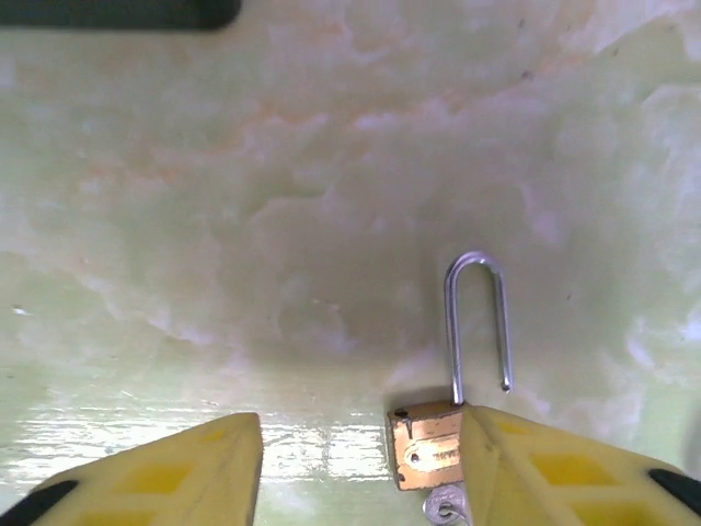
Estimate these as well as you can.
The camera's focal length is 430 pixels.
Q1. In which direction and by how much should the end effector translate sideways to align with the small brass padlock seen at [429, 449], in inches?
A1. 1.0 inches right.

Q2. In which direction and by how much should the end effector translate sideways to align with the key seen at [447, 506], in inches?
A2. 1.3 inches right.

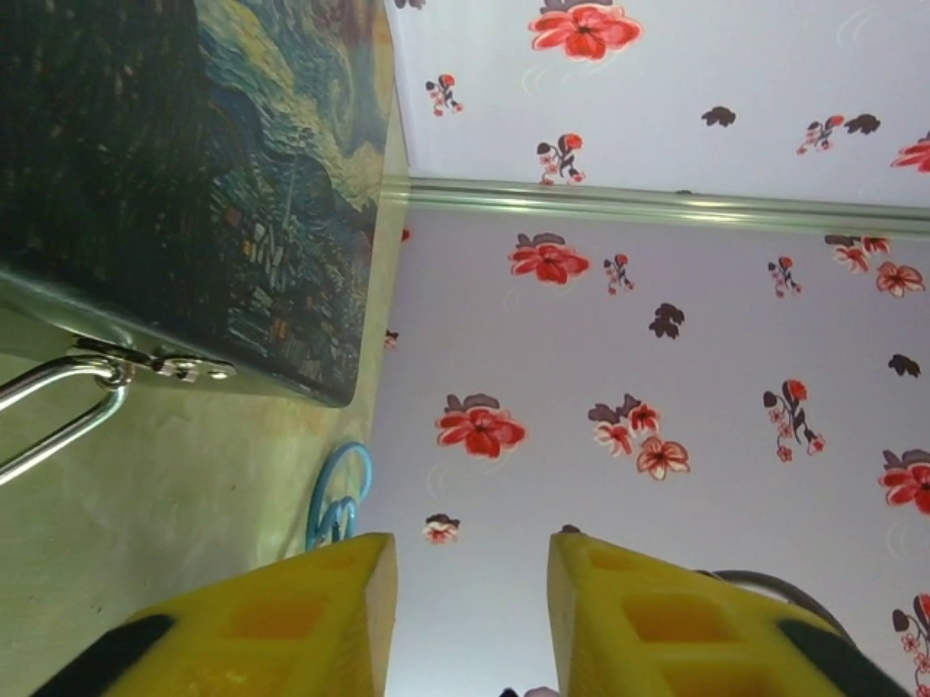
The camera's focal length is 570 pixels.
Q3. In which direction and by how much should the end effector translate sideways to align with the thin silver shackle seen at [58, 400], in inches?
A3. 5.5 inches left.

Q4. In which direction and by how much should the end effector translate sideways to align with the painted box seen at [191, 174], in inches?
A4. 2.2 inches left.

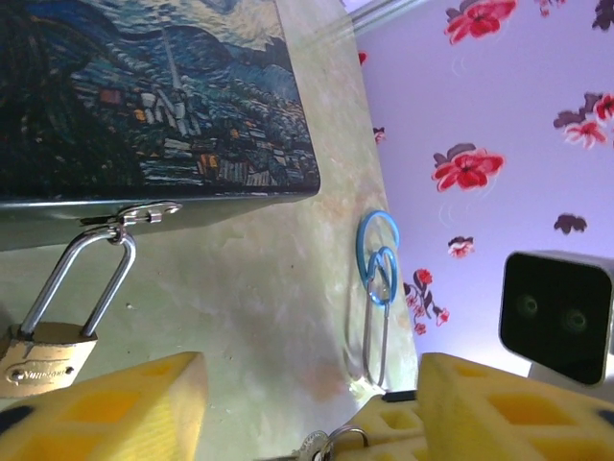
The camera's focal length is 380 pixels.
Q5. In which direction and by how much should the end effector translate sideways to align with the padlock seen at [43, 355], in inches?
A5. 3.8 inches left.

Q6. In which direction and by how much should the end effector translate sideways to align with the key seen at [319, 444], in inches?
A6. 0.1 inches right.

